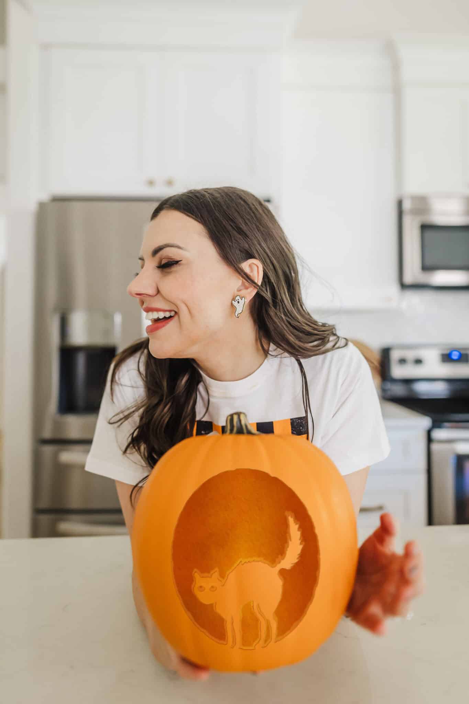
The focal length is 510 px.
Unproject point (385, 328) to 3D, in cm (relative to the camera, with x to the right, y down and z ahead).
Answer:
(83, -13, 282)

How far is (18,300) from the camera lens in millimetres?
2115

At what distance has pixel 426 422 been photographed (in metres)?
2.09

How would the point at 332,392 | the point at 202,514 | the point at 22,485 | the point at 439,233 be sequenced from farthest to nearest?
1. the point at 439,233
2. the point at 22,485
3. the point at 332,392
4. the point at 202,514

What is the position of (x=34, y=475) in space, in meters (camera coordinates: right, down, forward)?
(-0.81, 0.50, 2.09)

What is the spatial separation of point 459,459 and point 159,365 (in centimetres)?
168

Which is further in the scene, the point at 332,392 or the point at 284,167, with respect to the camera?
the point at 284,167

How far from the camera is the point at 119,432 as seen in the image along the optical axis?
32.9 inches

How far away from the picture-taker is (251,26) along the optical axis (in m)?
2.22

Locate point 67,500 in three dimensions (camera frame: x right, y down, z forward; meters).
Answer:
(-0.67, 0.60, 2.07)

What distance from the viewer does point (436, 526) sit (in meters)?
0.88

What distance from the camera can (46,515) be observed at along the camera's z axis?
6.87ft

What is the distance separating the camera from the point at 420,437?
2.11m

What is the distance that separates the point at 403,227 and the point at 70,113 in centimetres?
163

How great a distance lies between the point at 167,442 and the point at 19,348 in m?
1.54

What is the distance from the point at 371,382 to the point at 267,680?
54cm

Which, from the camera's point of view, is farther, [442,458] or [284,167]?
[284,167]

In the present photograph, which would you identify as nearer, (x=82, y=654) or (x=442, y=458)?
(x=82, y=654)

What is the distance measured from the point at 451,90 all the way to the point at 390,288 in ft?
3.33

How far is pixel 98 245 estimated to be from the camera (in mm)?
2096

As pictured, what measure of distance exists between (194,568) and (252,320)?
44 centimetres

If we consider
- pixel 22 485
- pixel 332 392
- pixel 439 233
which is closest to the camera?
pixel 332 392

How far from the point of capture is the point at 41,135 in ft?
7.28
